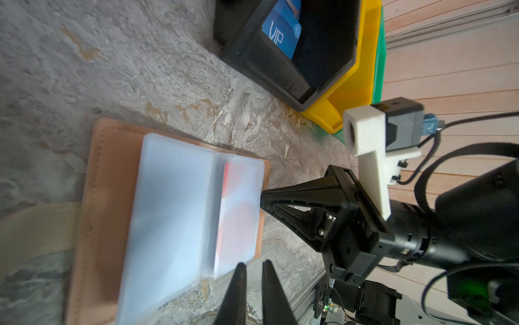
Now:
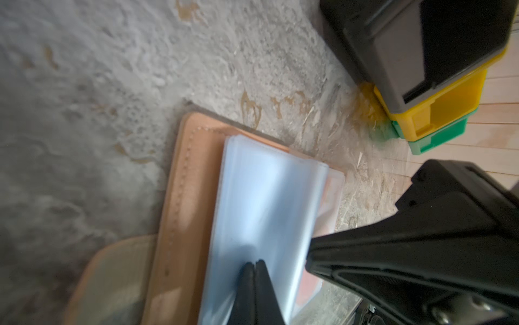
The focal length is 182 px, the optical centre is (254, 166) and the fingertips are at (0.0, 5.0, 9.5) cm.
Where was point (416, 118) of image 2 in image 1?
[322, 114]
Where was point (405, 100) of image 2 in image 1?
[300, 101]
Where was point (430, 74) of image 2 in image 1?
[312, 82]
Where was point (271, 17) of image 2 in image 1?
[166, 50]
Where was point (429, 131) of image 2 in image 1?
[341, 124]
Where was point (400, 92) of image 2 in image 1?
[292, 95]
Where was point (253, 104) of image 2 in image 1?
[159, 111]
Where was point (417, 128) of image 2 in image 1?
[332, 123]
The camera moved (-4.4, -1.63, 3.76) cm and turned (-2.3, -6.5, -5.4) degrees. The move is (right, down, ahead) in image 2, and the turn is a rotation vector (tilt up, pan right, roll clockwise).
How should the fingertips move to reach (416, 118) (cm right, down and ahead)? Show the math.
Match in image 1: (322, 114)
Lens distortion: small
With the camera's turn undone = (322, 114) rotated by (2.3, 6.5, 5.4) degrees = (353, 111)
Disparity in x = 353 - 416 = -63 px
Pixels from centre = 353 - 254 = 99 px
Depth = (focal length * move right - pixels from centre * move ahead) / disparity = (182 * (-4.4) - 99 * 3.76) / (-63) = (-800.8 - 372.24) / (-63) = -1173.04 / (-63) = 18.6 cm
Right of the camera ~ 16.7 cm
Down from the camera ~ -4.6 cm
Offset = (right, down, depth) - fingertips = (16.7, -4.6, 18.6) - (0.0, 5.0, 9.5) = (16.7, -9.6, 9.1) cm
Is that point where the fingertips would close? no
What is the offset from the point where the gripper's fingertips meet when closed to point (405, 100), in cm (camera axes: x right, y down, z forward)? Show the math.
Match in image 1: (300, 101)
Lens distortion: small
With the camera's turn undone = (300, 101) rotated by (2.3, 6.5, 5.4) degrees = (330, 96)
Disparity in x = 330 - 405 = -75 px
Pixels from centre = 330 - 254 = 76 px
Depth = (focal length * move right - pixels from centre * move ahead) / disparity = (182 * (-4.4) - 76 * 3.76) / (-75) = (-800.8 - 285.76) / (-75) = -1086.56 / (-75) = 14.5 cm
Right of the camera ~ 12.0 cm
Down from the camera ~ -4.9 cm
Offset = (right, down, depth) - fingertips = (12.0, -4.9, 14.5) - (0.0, 5.0, 9.5) = (12.0, -9.9, 5.0) cm
Is that point where the fingertips would close? no
